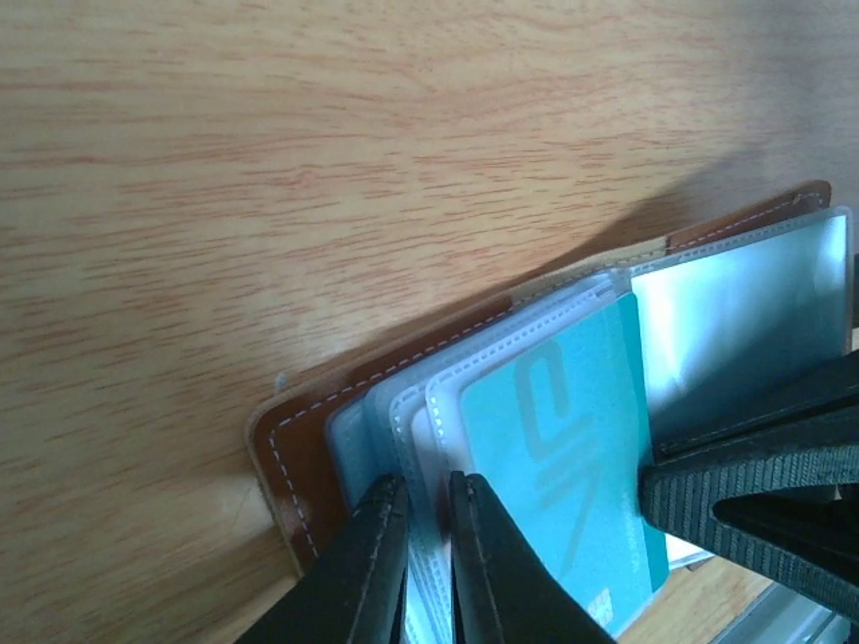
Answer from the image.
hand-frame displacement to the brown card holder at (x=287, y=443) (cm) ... left: 2.3, up: 1.6 and back: 0.3
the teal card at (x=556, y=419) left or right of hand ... right
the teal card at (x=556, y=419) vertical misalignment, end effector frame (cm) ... up: 0.6
